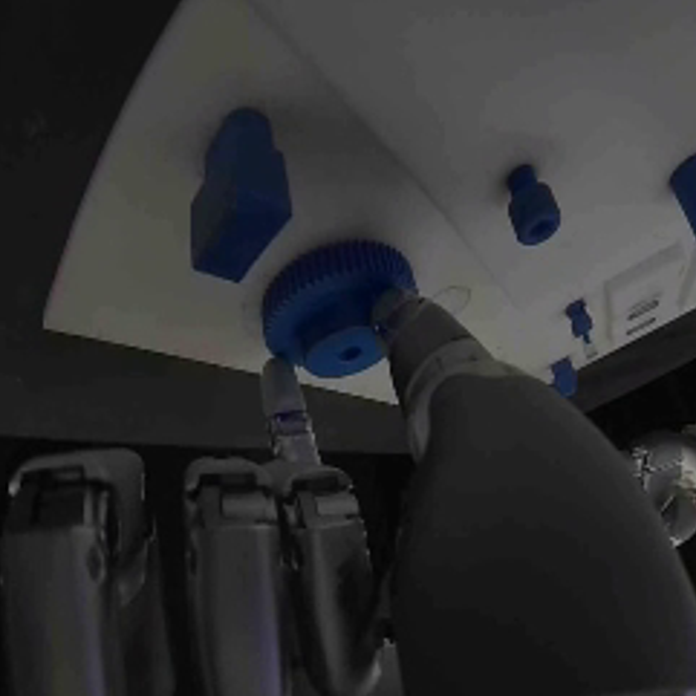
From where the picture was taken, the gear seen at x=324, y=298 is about 130 millimeters away.
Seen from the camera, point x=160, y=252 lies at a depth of 109 millimeters.
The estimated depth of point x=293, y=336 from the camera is 142 millimeters.
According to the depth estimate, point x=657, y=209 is 117 millimeters from the camera.
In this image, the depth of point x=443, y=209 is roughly 104 millimeters.
